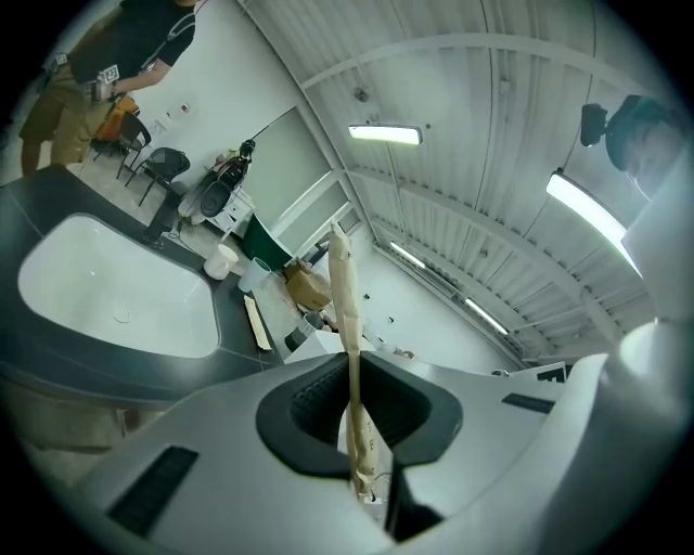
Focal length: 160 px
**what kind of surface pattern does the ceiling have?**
Ridged parallel panel lines

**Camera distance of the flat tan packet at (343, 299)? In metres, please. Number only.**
0.11

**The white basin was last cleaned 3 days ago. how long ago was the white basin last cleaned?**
It was last cleaned 3 days ago.

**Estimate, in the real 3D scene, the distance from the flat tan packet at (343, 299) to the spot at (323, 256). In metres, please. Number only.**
4.90

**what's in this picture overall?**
A fisheye wrist view of a gripper beside a dark counter with a white sink, in a large room with people, chairs and strip lights overhead.

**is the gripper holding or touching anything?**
It looks to be holding a thin, tan, wrinkled paper-like item between its jaws.

